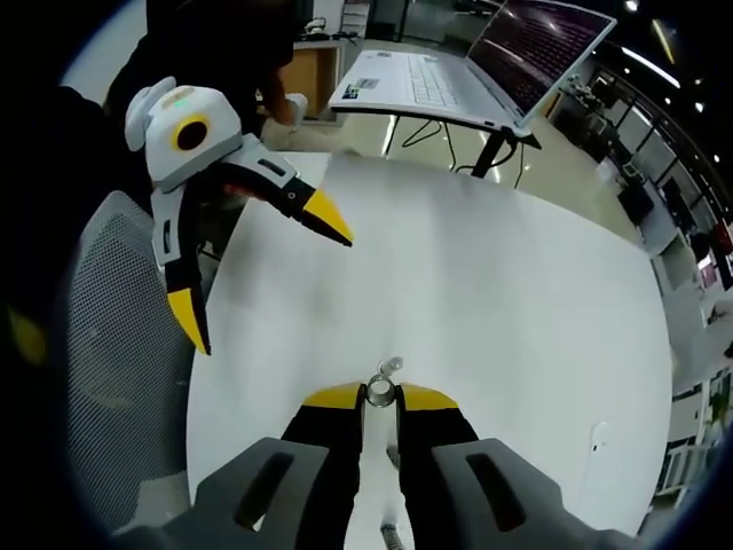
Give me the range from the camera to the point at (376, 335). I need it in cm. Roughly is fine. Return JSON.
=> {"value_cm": 25}
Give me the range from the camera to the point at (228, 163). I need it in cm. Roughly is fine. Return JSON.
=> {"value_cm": 15}
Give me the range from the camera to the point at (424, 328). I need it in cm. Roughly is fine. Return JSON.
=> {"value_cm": 26}
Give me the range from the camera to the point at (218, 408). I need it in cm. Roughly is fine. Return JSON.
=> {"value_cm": 19}
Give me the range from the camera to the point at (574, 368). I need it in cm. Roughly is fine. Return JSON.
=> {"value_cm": 26}
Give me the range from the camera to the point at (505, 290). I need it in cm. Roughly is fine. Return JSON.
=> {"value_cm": 30}
